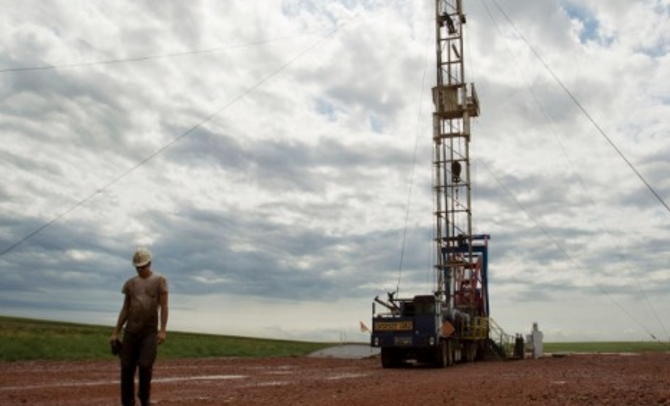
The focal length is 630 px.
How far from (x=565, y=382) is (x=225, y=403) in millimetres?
8199

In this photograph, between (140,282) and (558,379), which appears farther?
(558,379)

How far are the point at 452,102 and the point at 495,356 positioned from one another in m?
15.0

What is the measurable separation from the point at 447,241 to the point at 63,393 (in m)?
26.2

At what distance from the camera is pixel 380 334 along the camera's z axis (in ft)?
82.2

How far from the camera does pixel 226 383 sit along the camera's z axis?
1499 centimetres

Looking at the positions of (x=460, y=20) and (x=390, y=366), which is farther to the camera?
(x=460, y=20)

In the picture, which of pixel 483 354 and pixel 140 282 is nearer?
pixel 140 282

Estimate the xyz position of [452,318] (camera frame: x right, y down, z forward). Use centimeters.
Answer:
(521, 511, 2775)

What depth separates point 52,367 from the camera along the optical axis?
20.5 meters

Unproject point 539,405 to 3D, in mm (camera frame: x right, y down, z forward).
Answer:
(3131, 3078, 9531)

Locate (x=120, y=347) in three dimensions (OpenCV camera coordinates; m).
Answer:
(-2.90, 1.96, 8.90)

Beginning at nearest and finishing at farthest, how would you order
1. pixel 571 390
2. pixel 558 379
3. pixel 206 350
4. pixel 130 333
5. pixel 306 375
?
pixel 130 333 < pixel 571 390 < pixel 558 379 < pixel 306 375 < pixel 206 350

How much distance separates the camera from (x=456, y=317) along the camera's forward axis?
28483 mm

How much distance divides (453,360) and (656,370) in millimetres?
9217

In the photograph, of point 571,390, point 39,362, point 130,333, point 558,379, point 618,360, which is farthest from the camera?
point 618,360

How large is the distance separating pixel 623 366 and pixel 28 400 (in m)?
20.4

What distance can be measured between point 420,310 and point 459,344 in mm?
4345

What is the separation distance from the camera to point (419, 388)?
13580 mm

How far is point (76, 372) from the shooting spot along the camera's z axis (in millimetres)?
18512

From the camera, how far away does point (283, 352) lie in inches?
1675

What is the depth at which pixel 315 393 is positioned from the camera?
12404mm

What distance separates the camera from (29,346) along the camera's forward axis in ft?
91.0
